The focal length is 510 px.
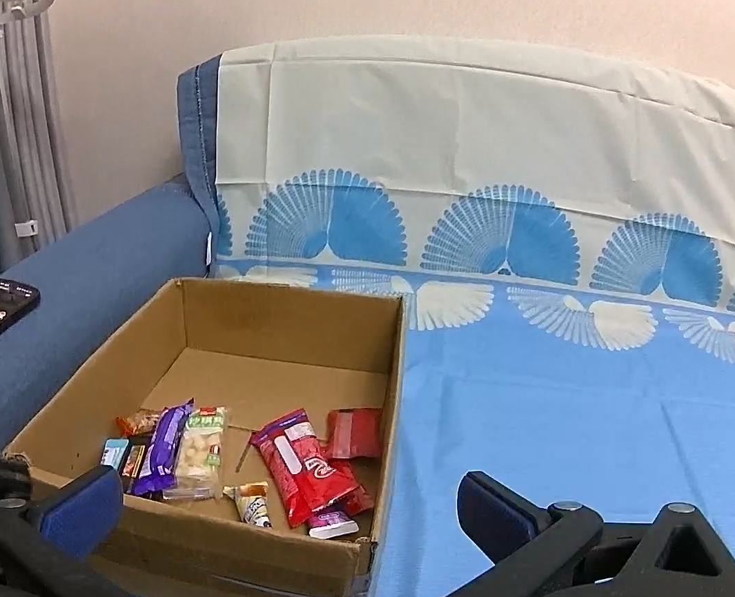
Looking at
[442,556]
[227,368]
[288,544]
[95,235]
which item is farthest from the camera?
[95,235]

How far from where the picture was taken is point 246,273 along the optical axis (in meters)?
0.895

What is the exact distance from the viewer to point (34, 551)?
0.061m

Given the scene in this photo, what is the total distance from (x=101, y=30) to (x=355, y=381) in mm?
973

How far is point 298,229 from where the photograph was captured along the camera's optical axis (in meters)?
0.874

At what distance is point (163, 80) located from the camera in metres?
0.986

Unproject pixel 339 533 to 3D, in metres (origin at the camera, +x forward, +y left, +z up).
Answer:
(0.384, 0.019, -0.187)

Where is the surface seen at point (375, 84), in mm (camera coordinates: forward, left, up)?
(812, -21, 356)

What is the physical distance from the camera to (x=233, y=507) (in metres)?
0.414

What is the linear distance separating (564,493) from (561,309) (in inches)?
15.98

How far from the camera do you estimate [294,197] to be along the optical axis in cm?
85.9

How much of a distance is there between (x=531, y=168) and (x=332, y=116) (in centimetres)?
33.8

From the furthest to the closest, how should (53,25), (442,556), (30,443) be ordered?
(53,25)
(442,556)
(30,443)

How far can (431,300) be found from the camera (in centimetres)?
84.3

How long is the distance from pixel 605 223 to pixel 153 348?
28.92 inches

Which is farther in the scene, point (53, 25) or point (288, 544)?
point (53, 25)

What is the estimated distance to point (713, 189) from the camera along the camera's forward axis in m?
0.774

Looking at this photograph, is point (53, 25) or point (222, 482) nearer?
point (222, 482)

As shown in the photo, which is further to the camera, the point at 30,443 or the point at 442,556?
the point at 442,556

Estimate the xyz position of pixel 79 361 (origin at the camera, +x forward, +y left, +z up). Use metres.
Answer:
(0.483, 0.303, -0.063)

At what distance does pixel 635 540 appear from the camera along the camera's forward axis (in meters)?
0.079

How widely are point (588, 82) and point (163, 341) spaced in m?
0.778

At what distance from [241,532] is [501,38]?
36.09 inches
